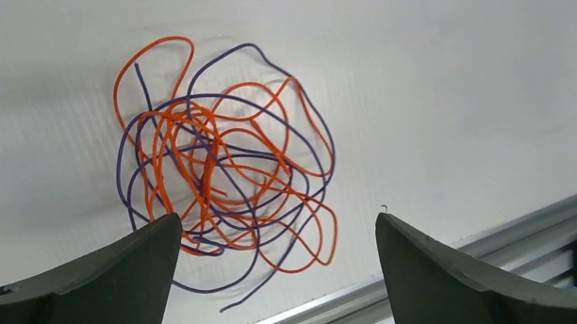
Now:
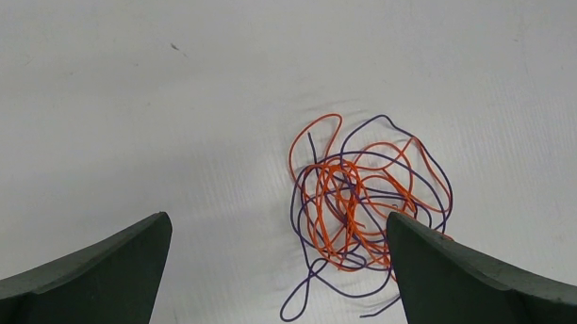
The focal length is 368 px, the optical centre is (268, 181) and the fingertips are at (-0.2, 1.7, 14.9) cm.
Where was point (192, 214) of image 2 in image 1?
out of view
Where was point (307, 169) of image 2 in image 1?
[143, 116]
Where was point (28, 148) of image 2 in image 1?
out of view
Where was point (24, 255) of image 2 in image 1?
out of view
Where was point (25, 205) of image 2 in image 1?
out of view
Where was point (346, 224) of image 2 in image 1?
[202, 193]
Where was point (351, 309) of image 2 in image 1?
[212, 300]
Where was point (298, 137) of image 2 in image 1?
[125, 68]
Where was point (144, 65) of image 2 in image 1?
out of view
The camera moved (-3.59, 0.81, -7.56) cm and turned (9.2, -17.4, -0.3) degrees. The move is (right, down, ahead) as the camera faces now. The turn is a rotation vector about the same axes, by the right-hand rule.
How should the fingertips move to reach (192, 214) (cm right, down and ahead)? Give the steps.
In image 1: out of view, so can't triangulate
Estimated depth ~ 29.6 cm
Right of the camera = (x - centre x) * depth / focal length = (192 - 268) * 29.6 / 368 = -6.1 cm
Down from the camera = (y - centre y) * depth / focal length = (214 - 181) * 29.6 / 368 = 2.7 cm
Offset = (right, down, depth) - fingertips = (-6.1, 2.7, 29.6) - (-0.2, 1.7, 14.9) = (-5.9, 1.0, 14.7) cm
Between the fingers? no
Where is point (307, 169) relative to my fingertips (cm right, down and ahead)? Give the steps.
In image 1: (143, 116)
Lens distortion: small
Corrected for the turn = (143, 116) rotated by (-9.2, 17.4, 0.3) degrees = (261, 178)
Shift in x = 261 - 307 = -46 px
Pixels from centre = 261 - 268 = -7 px
Depth = (focal length * move right - pixels from centre * move ahead) / shift = (368 * (-3.59) - (-7) * (-7.56)) / (-46) = (-1321.12 - 52.92) / (-46) = -1374.04 / (-46) = 29.9 cm
Right of the camera = (x - centre x) * depth / focal length = (307 - 268) * 29.9 / 368 = 3.2 cm
Down from the camera = (y - centre y) * depth / focal length = (169 - 181) * 29.9 / 368 = -1.0 cm
Offset = (right, down, depth) - fingertips = (3.2, -1.0, 29.9) - (-0.2, 1.7, 14.9) = (3.4, -2.7, 15.0) cm
Between the fingers? no
